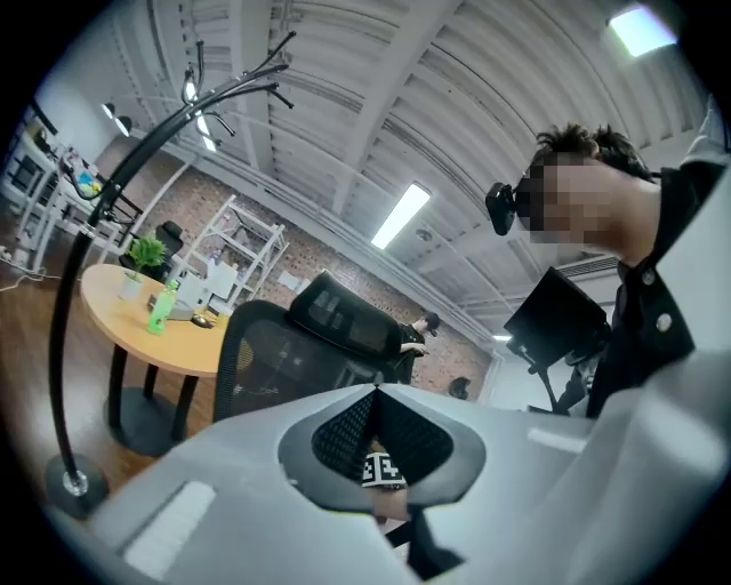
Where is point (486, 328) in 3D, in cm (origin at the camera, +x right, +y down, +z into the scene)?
(262.7, 73.7, 345.6)

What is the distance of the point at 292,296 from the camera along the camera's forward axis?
2.62m

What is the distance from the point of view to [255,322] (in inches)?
12.29

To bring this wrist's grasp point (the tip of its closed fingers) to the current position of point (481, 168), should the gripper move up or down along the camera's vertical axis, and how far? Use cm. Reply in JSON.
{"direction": "up", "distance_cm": 125.9}

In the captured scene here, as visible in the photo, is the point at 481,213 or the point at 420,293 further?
the point at 420,293

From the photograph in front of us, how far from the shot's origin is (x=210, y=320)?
0.88 m

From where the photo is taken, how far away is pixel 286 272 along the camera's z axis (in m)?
2.61

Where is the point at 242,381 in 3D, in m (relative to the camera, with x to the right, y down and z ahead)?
(-0.253, 0.170, 0.278)

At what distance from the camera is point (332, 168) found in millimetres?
2069

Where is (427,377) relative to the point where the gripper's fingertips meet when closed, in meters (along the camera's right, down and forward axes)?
(1.164, 1.607, 3.114)

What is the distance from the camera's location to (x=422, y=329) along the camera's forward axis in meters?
1.73

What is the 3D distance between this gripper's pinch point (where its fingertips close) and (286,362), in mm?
312

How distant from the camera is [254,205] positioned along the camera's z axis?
253.6 centimetres

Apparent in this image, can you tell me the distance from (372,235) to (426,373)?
9.383 feet

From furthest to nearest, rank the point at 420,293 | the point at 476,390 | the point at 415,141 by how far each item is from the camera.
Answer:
the point at 476,390 → the point at 420,293 → the point at 415,141

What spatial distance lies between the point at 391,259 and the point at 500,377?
381.3 cm

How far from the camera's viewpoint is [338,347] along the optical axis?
0.44m

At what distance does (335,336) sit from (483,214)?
6.923ft

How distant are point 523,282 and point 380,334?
2.79 m

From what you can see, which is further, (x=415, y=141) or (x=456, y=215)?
(x=456, y=215)

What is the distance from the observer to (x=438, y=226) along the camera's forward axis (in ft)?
7.19

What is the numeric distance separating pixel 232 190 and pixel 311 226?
5.750 ft

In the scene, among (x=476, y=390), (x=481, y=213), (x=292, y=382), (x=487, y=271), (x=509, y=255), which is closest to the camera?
(x=292, y=382)

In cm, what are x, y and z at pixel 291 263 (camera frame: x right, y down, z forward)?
(-127.6, -53.4, 265.7)

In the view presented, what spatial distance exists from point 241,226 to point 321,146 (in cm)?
182.1

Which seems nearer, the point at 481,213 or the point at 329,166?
the point at 481,213

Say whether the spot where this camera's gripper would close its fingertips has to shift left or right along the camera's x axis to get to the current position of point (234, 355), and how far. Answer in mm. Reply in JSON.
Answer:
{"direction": "left", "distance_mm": 272}
